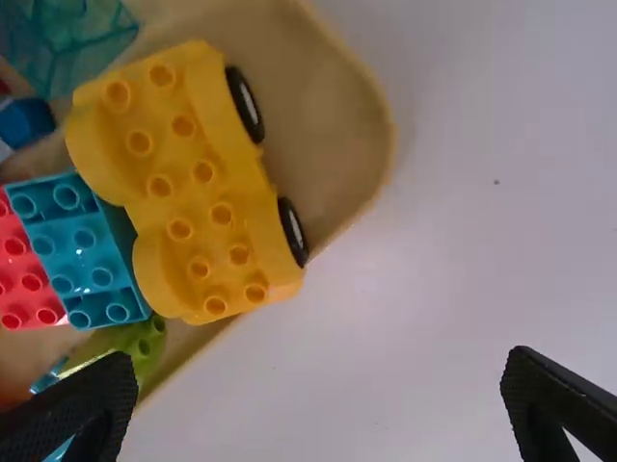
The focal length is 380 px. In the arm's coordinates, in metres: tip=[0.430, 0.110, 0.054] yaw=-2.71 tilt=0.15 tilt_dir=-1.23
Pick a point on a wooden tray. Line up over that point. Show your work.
Wooden tray: pixel (308, 107)
Where the gripper would land: (315, 259)
Error right in the picture ≈ -0.002 m
Error up in the picture ≈ 0.065 m
Picture right, in the arm's axes = (cos(yaw), sin(yaw)) = (cos(-2.71), sin(-2.71)) = (-0.908, -0.418)
Picture up, in the arm's axes = (-sin(yaw), cos(yaw)) = (0.418, -0.908)
Move = error right · picture right + error up · picture up = -0.002 · (-0.908, -0.418) + 0.065 · (0.418, -0.908) = (0.029, -0.058) m
New position = tip + move = (0.430, 0.110) + (0.029, -0.058) = (0.459, 0.052) m
Length of the move = √(0.029² + (-0.058)²) = 0.065 m
Lined up before moving (within 0.02 m)? 0.065 ≥ 0.02, so no
